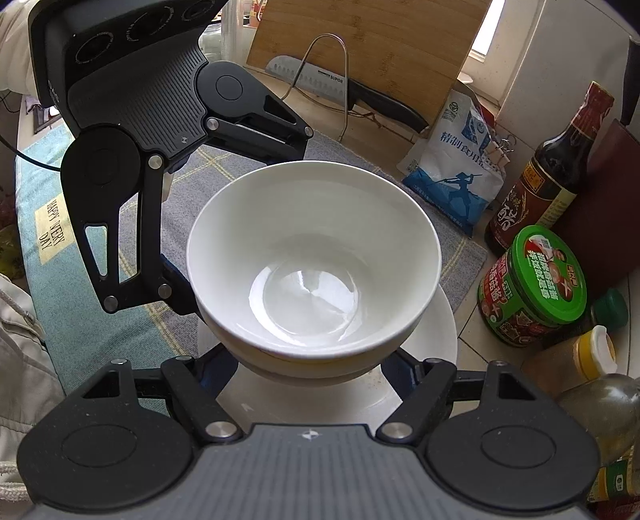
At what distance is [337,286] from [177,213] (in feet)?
0.743

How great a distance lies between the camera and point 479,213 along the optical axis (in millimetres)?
305

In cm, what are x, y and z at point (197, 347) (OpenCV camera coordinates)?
(-8.8, 5.8, 21.9)

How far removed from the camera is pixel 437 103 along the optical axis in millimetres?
313

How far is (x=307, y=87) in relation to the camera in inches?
15.80

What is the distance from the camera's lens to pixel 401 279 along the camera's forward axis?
127 millimetres

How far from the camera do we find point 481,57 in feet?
1.081

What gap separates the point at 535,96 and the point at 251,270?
0.402 m

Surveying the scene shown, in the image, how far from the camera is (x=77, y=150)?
0.317ft

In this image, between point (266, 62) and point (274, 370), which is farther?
point (266, 62)

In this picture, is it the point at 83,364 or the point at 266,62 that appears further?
the point at 266,62

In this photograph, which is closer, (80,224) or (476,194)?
(80,224)

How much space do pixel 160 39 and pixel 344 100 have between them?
0.326m

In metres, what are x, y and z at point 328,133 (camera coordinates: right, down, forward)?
(0.028, -0.208, 0.409)

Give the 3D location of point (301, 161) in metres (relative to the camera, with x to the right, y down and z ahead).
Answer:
(-0.004, -0.056, 0.142)

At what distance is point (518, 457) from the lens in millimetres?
39

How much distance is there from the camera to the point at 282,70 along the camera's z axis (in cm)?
40.7

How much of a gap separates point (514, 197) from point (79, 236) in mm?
373

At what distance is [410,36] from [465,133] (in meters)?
0.154

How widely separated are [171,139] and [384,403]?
8.18 inches

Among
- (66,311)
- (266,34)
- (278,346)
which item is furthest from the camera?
(266,34)

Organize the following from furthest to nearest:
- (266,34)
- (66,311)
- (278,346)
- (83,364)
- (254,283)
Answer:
1. (266,34)
2. (66,311)
3. (83,364)
4. (254,283)
5. (278,346)

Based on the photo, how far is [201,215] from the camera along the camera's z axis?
0.119 m
